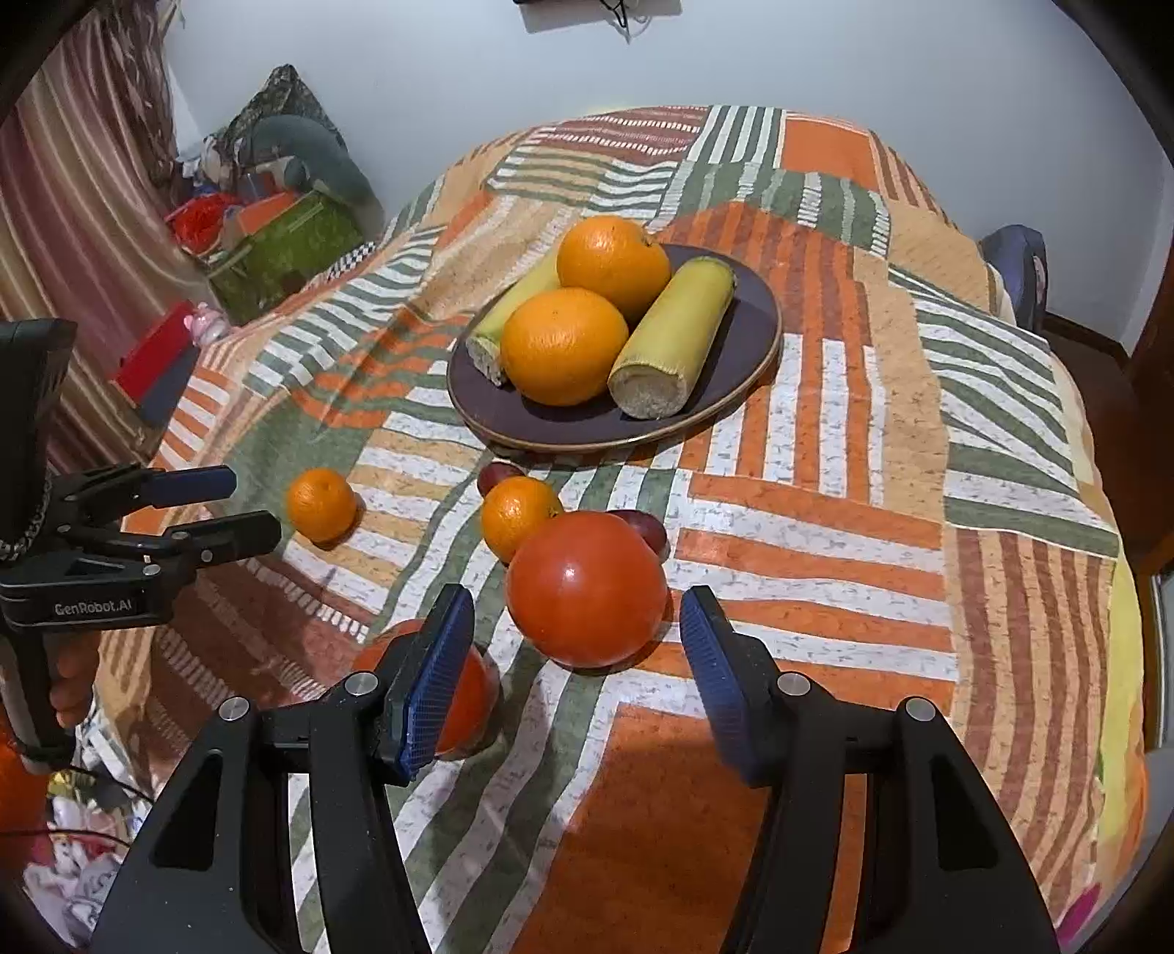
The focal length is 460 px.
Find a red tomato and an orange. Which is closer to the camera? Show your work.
Red tomato: at (585, 581), depth ≈ 12.7 cm
Orange: at (564, 339), depth ≈ 19.6 cm
Comparison: 12.7 < 19.6
Answer: red tomato
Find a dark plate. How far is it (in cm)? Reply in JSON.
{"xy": [743, 349], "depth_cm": 20.4}
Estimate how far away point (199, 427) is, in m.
0.31
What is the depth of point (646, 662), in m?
0.14
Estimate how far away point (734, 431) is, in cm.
18.2
